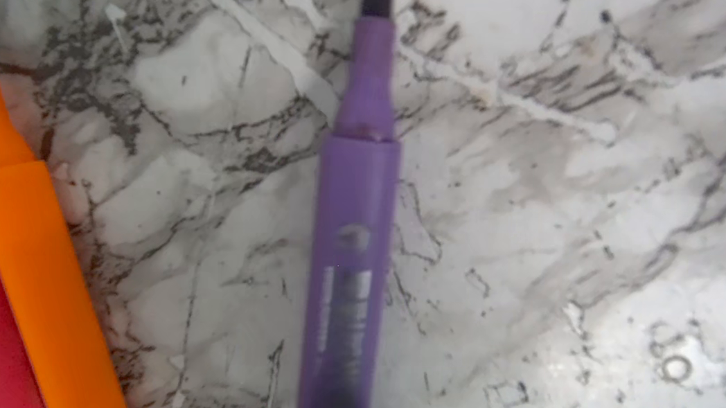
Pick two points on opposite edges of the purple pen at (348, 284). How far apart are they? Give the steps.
True size ≈ 1.4 cm
Opposite edges: (309, 280), (383, 288)
Size in pixels = √((383 − 309)² + (288 − 280)²) = 74 px
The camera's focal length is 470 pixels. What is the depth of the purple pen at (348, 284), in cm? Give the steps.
Distance from the camera = focal length × true size ÷ size in pixels = 470 × 1.4 ÷ 74 = 8.9 cm
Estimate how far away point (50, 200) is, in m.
0.11
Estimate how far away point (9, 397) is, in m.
0.12
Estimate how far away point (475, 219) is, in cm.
9.5
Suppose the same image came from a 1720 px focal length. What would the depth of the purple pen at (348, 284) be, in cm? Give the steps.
Distance from the camera = focal length × true size ÷ size in pixels = 1720 × 1.4 ÷ 74 = 32.5 cm
